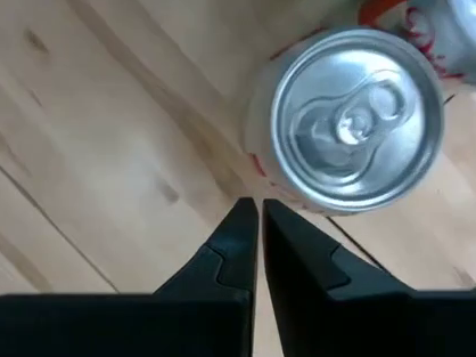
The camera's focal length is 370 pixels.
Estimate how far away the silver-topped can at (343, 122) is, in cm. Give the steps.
True span ≈ 5.5 cm
Endpoints: (343, 29), (343, 213)
Span in the image = 213 - 29 = 184 px
Distance from the camera = focal length * true span / span in the image = 370 * 5.5 / 184 = 11.1 cm
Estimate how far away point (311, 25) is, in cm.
22.5
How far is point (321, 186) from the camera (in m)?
0.113
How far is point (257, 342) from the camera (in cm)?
29.4
